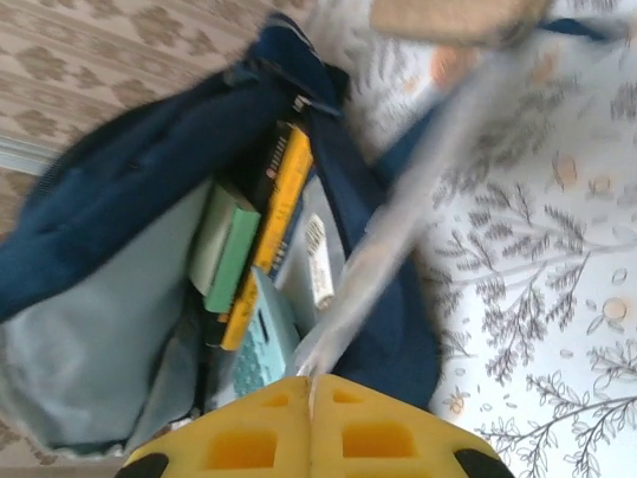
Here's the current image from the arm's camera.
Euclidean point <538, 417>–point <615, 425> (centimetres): 3.3
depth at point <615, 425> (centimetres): 18.2
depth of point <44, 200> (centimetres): 25.0
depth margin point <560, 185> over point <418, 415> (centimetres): 14.8
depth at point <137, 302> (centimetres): 34.0
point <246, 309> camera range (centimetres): 39.6
